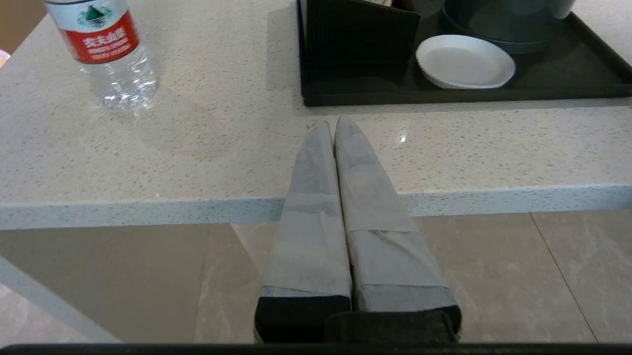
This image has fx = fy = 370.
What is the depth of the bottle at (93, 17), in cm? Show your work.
Actual size ~ 5.7 cm
Edges: (61, 34), (125, 2)
Size in pixels = sqrt((125 - 61)**2 + (34 - 2)**2) = 72 px
Distance = focal length * actual size / size in pixels = 370 * 5.7 / 72 = 29.3 cm
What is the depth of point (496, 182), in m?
0.309
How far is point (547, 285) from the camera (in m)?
1.095
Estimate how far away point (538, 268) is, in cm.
112.6
